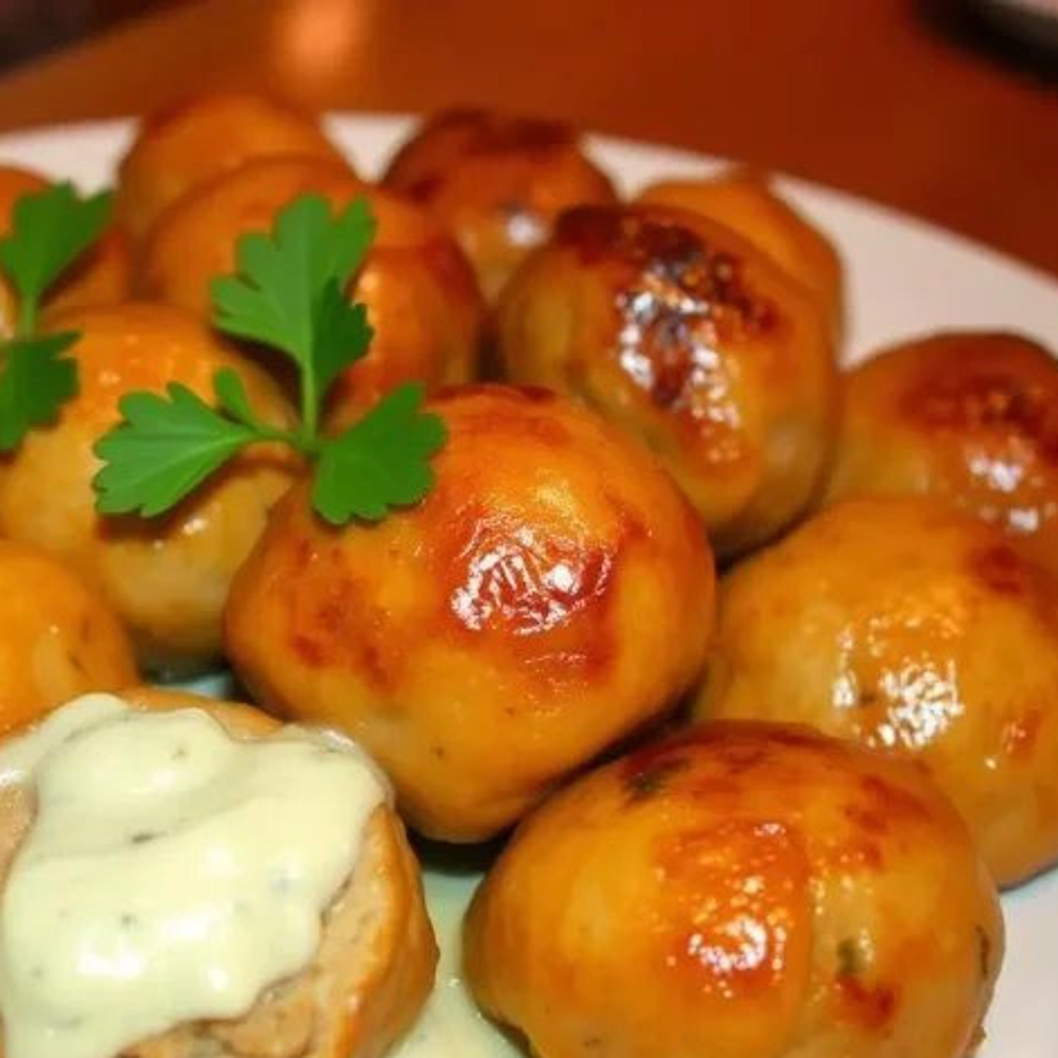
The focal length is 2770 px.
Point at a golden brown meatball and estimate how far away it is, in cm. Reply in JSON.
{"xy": [742, 940], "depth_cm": 21.7}
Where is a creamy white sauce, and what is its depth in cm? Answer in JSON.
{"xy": [156, 883], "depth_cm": 21.8}
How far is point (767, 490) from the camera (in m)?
0.261
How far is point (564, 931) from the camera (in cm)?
22.3
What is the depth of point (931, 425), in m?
0.275
